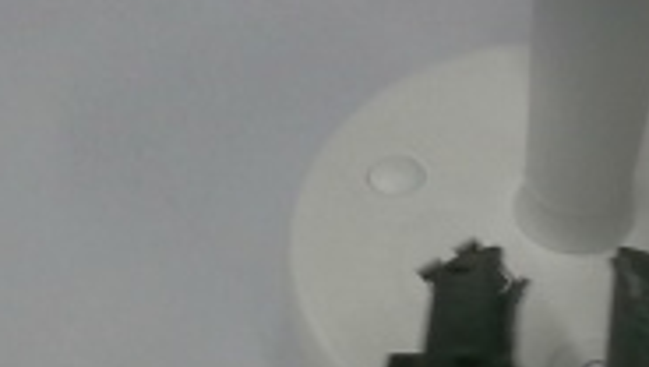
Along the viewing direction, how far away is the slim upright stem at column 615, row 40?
approximately 11.1cm

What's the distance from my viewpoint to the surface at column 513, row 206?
approximately 15.2cm

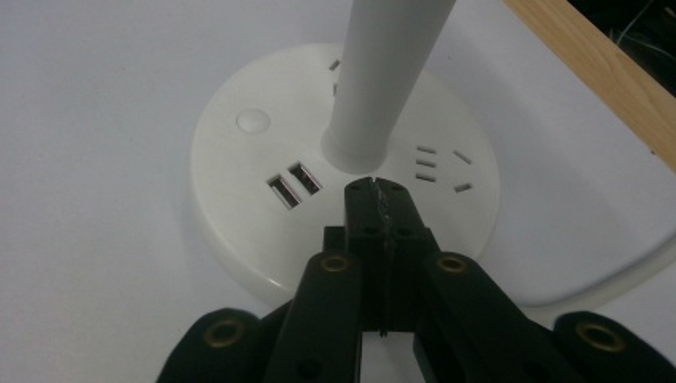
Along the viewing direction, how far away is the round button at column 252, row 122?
approximately 12.7cm

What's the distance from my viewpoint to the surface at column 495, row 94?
approximately 19.9cm

